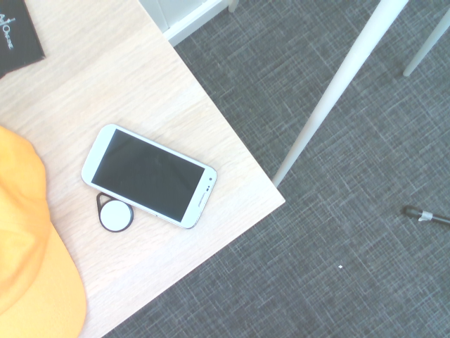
Judging by the image, how wide do you think the round tag is? Roughly is fine.
That'd be about 0.04 m.
Judging by the image, how wide do you think the white phone is? Roughly is fine.
That'd be about 0.07 m.
From the round tag at [116, 215], how far is the white phone at [150, 177]? Roughly is fine.
About 0.05 m apart.
How long is it, the white phone? Roughly is fine.
Estimated 0.13 m.
